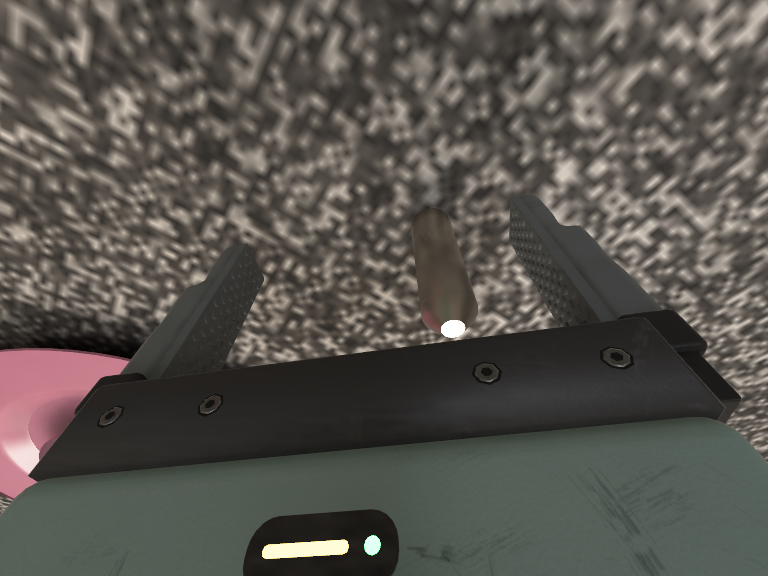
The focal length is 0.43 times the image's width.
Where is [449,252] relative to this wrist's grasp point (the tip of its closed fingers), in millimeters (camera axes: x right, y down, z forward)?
(28, 6, -14)

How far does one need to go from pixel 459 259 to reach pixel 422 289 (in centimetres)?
2.2

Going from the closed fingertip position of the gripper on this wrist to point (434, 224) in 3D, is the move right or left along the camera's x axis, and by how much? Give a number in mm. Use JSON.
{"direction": "right", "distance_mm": 25}

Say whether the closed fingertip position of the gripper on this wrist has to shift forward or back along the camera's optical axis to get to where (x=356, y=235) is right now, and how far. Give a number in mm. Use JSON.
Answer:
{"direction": "forward", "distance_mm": 28}

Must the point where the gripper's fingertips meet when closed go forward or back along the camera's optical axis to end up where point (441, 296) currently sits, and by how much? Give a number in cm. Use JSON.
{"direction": "back", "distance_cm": 3.5}

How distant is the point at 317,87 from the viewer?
0.460 ft

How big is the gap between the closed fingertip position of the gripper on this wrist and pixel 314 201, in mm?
42

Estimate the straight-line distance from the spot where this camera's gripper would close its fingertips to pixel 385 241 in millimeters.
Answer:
31

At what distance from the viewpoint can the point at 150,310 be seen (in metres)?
0.211

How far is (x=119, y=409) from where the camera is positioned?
0.223 ft

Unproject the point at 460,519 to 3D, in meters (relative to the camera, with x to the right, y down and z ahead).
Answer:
(0.009, 0.028, 0.042)

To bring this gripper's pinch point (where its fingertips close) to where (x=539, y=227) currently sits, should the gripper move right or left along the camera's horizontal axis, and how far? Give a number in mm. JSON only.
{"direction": "right", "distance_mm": 55}

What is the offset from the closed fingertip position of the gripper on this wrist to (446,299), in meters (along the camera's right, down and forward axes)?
(0.023, 0.024, -0.036)

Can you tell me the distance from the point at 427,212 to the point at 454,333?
0.235 ft

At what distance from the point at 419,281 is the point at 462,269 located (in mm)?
17

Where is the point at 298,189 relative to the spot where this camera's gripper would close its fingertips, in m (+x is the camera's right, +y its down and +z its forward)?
(-0.038, -0.026, 0.014)

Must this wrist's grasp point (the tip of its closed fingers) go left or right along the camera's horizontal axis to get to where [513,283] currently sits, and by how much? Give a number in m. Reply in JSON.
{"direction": "right", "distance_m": 0.076}

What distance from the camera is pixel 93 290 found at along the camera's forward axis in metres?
0.202

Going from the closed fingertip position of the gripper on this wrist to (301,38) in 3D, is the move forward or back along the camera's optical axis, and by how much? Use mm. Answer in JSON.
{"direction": "back", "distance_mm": 21}

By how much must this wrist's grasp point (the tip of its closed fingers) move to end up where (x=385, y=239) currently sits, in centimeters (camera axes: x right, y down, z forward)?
(0.3, -0.5, 2.9)
